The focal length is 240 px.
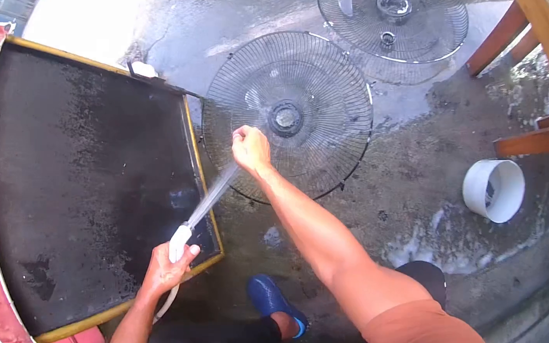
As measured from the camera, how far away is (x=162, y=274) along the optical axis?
1.266 ft

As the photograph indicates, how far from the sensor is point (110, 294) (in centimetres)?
34.8

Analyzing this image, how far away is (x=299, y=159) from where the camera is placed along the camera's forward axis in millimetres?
697

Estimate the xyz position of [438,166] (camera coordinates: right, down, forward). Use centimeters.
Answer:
(46.8, 0.1, 56.1)

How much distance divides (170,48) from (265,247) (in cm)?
92.2

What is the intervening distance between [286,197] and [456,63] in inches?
28.24

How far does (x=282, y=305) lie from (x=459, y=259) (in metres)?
0.578

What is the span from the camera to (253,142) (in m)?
0.495

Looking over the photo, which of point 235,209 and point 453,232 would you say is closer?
point 453,232

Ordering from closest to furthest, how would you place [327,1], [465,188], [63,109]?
[63,109] → [465,188] → [327,1]

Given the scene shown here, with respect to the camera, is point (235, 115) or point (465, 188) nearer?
point (465, 188)

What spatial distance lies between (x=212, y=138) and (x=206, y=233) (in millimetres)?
308

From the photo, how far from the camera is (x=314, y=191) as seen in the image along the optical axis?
0.668m

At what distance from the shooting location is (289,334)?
0.615m

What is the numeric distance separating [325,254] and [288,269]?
15.99 inches

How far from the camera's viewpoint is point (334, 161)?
2.158 feet

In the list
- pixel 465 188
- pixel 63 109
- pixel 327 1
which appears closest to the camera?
pixel 63 109

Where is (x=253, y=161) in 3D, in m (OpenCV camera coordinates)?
(-0.041, -0.019, 0.469)

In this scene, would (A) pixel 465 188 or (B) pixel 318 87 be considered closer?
(A) pixel 465 188

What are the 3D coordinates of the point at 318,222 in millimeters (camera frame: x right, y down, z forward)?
(69, 80, 363)

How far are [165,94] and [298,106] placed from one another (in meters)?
0.412

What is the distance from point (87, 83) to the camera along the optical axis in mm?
401

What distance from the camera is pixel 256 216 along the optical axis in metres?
0.751
